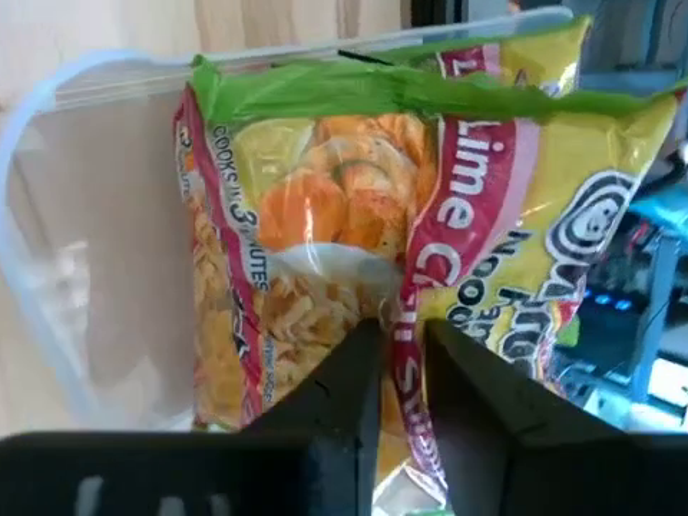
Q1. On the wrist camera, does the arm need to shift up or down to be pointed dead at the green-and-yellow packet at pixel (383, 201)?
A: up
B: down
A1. A: up

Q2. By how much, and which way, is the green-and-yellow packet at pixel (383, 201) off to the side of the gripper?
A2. Left by 0.006 m.

